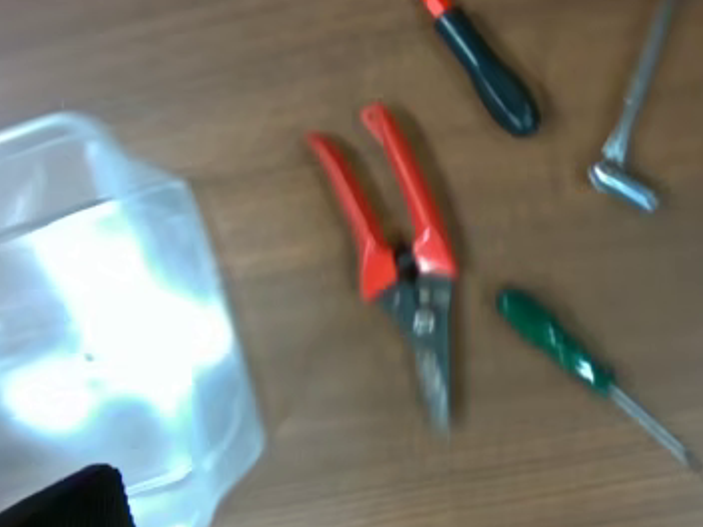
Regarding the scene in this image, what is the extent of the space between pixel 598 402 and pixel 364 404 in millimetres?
123

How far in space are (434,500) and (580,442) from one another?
0.271ft

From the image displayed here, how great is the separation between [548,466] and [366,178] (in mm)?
180

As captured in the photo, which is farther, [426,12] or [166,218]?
[166,218]

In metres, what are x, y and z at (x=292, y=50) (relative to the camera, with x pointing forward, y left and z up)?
(0.362, 0.031, 0.117)

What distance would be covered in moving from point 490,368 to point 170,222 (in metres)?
0.19

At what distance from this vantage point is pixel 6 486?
0.39m

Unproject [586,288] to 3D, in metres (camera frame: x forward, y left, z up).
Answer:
(0.324, -0.122, -0.013)

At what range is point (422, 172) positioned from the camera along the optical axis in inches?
13.55

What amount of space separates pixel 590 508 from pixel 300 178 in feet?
0.76

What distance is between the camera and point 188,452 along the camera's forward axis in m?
0.37

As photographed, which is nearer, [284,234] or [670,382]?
[670,382]

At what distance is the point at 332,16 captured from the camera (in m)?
0.36

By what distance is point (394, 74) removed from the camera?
34.9 centimetres

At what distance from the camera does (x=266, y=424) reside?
36.0 centimetres

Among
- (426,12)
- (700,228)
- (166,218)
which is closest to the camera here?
(700,228)

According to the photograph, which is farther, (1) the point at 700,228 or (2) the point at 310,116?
(2) the point at 310,116

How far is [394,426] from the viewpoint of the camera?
0.34 metres

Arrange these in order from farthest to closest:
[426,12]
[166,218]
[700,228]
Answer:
1. [166,218]
2. [426,12]
3. [700,228]

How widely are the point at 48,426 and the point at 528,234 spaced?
286mm

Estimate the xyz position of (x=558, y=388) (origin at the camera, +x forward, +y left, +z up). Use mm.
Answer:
(326, -108, -65)

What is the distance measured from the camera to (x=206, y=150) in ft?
1.22

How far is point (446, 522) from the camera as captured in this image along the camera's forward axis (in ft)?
1.11
